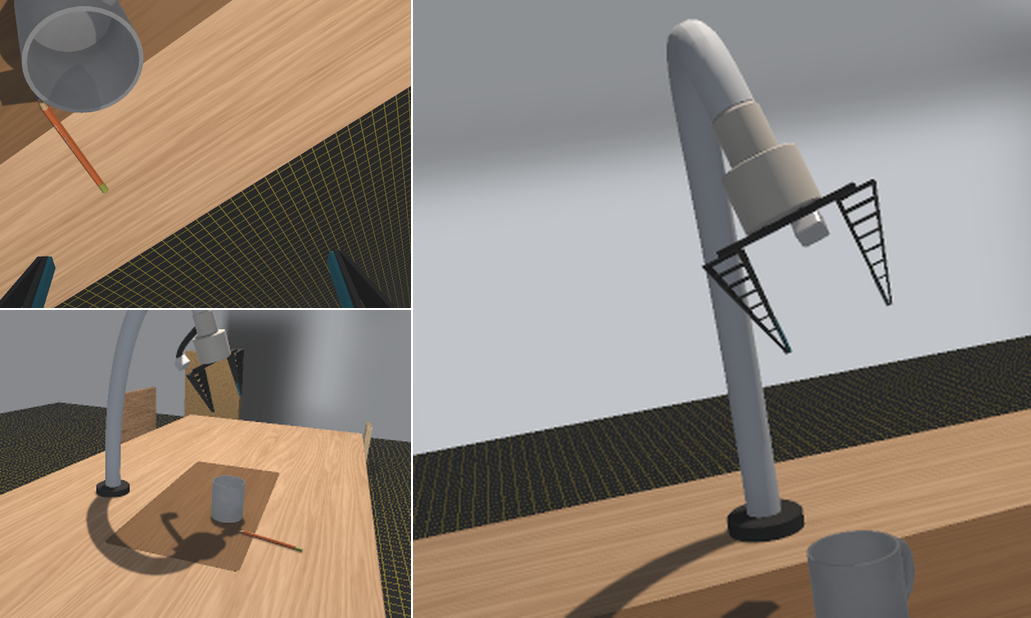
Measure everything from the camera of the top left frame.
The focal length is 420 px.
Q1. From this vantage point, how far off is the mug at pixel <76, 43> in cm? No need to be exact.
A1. 35 cm

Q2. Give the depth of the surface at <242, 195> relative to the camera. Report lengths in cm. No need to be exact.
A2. 187 cm

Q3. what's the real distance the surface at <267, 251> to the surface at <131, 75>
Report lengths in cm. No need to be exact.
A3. 210 cm

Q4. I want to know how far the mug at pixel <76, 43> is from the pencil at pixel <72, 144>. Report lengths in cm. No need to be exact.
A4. 11 cm

